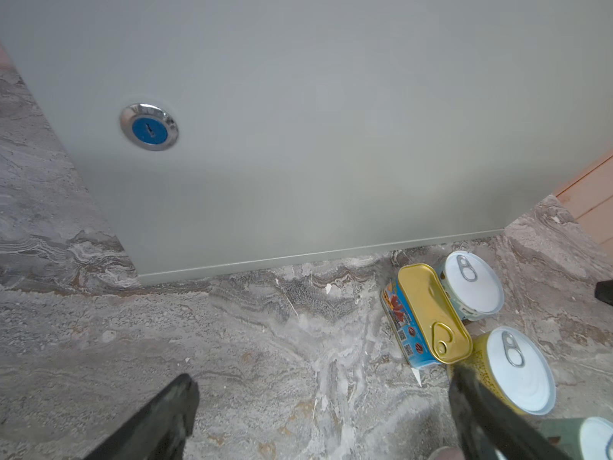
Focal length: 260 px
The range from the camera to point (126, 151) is 15.3 centimeters.
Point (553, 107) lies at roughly 21.1 centimeters from the camera.
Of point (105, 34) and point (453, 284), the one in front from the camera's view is point (105, 34).
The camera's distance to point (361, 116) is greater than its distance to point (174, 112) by 3.0 centimeters.
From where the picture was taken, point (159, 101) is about 13.6 centimeters away.
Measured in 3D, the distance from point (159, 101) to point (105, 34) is 2.9 centimeters.
